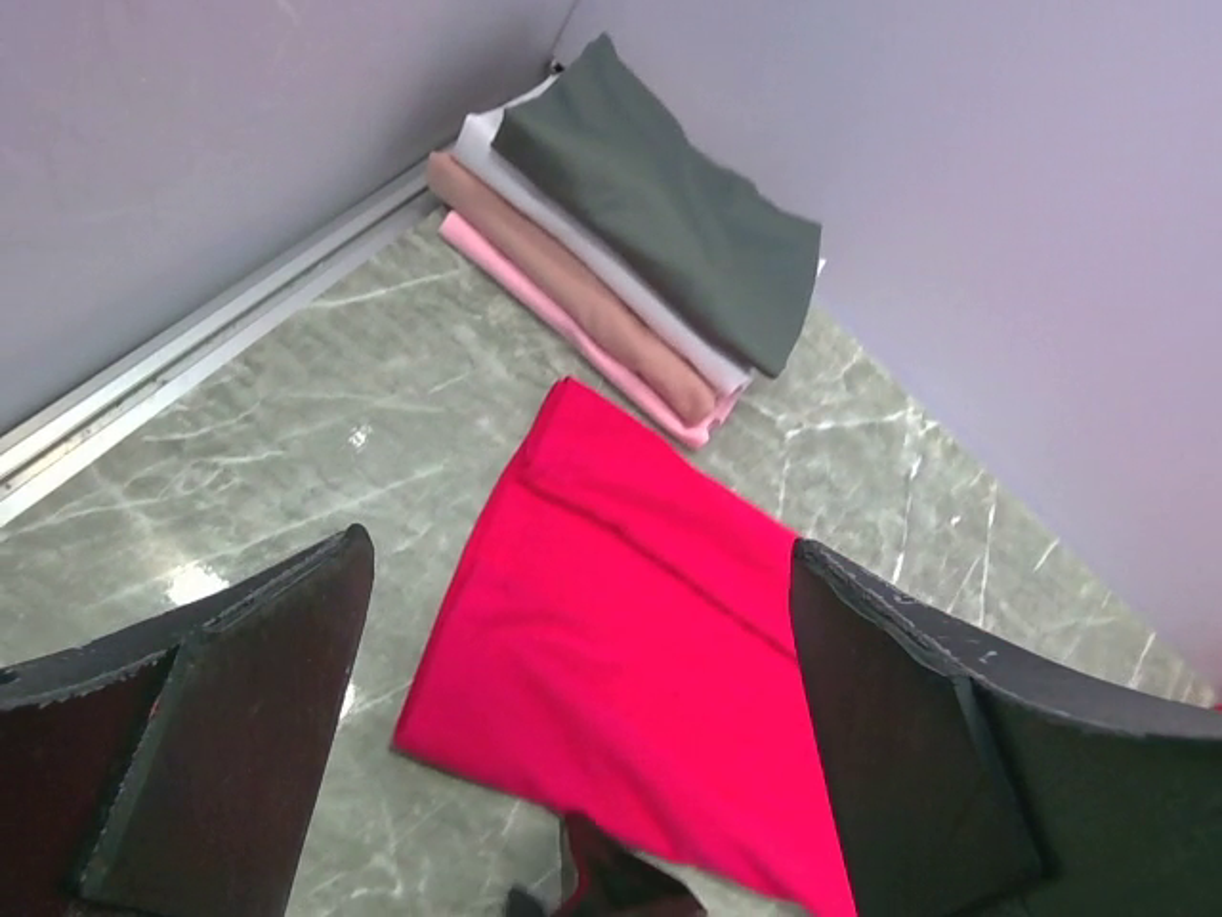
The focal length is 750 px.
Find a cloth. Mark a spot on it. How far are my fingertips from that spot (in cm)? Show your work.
Where the fingertips would meet: pixel (578, 552), depth ≈ 14.9 cm
Cloth: pixel (596, 142), depth ≈ 48.0 cm
Ahead = object depth - fingertip depth = 48.0 - 14.9 = 33.1 cm
Right of the fingertips ≈ -0.2 cm
Down from the fingertips ≈ -22.5 cm
Straight-line distance = sqrt(ahead^2 + right^2 + down^2) = sqrt(33.1^2 + (-0.2)^2 + (-22.5)^2) = 40.0 cm
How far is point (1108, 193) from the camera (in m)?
0.541
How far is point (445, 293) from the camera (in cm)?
51.8
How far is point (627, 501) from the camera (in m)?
0.509
